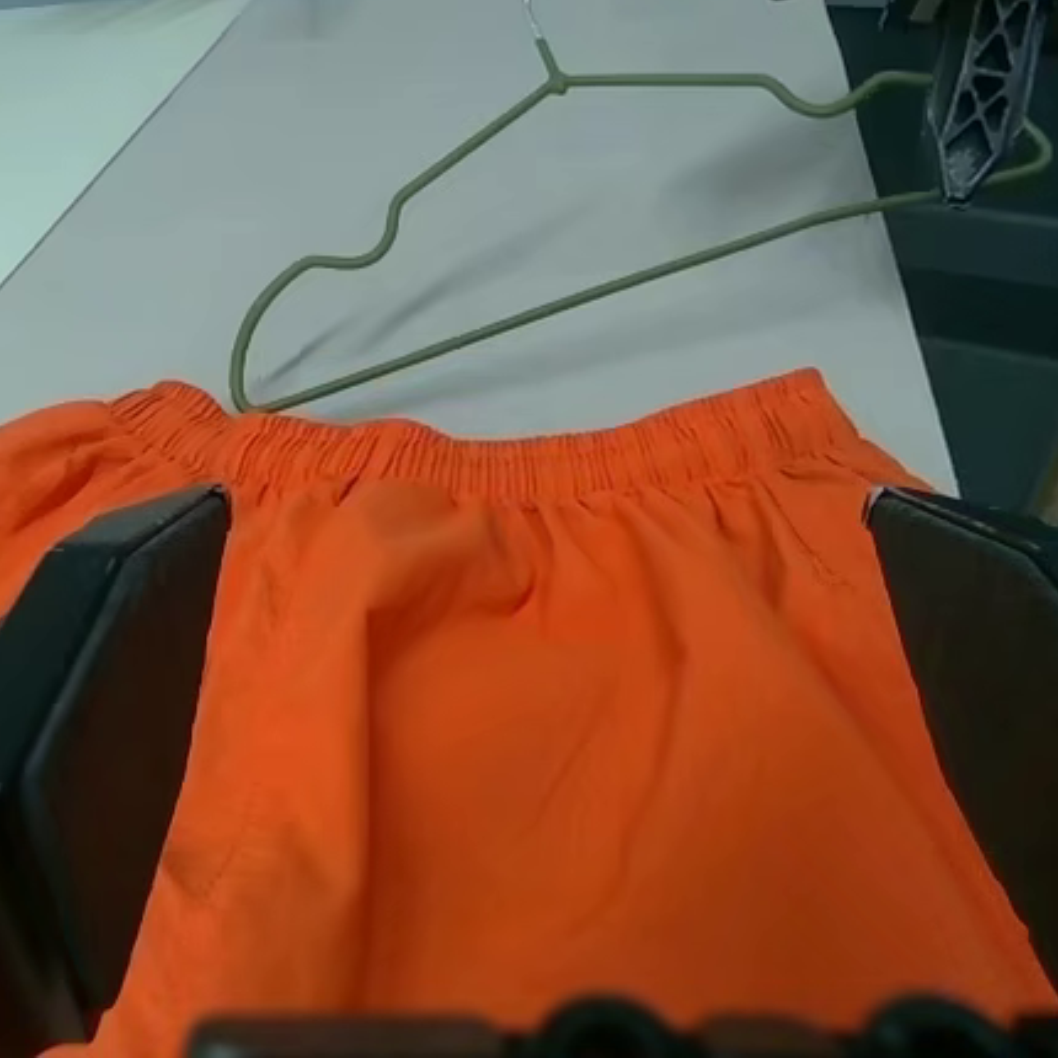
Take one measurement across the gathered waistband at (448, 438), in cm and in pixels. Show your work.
True size: about 21.1 cm
Endpoints: (151, 444), (855, 430)
Size in the image = sqrt((855 - 151)^2 + (444 - 430)^2) = 704 px
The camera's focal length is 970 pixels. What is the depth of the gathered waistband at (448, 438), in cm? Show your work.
Distance from the camera = focal length * true size / size in the image = 970 * 21.1 / 704 = 29.1 cm
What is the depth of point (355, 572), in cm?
23.8
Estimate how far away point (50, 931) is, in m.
0.065
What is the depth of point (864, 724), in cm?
20.7
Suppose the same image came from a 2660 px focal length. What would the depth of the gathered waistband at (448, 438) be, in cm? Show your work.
Distance from the camera = focal length * true size / size in the image = 2660 * 21.1 / 704 = 79.7 cm
